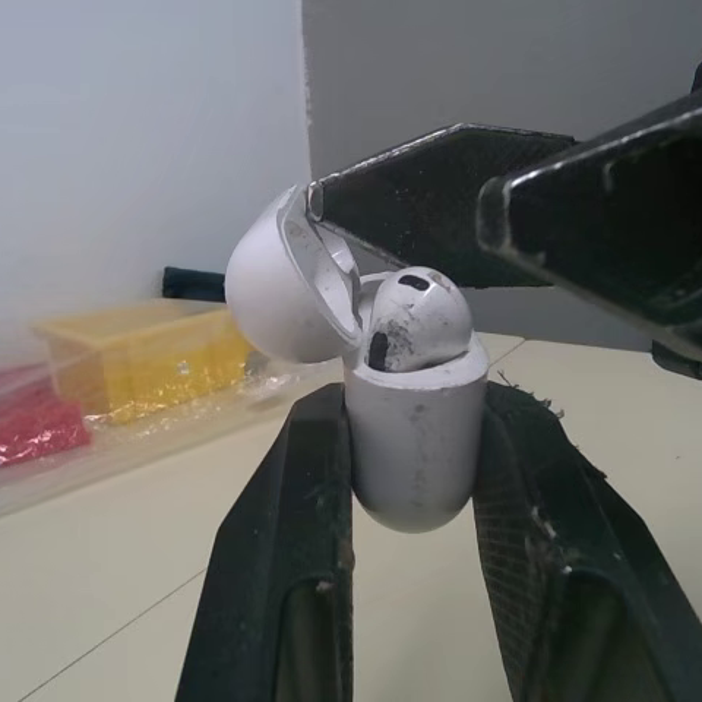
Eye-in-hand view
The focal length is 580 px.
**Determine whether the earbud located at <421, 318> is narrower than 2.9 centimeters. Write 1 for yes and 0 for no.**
1

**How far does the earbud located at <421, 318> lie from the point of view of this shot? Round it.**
About 7 centimeters.

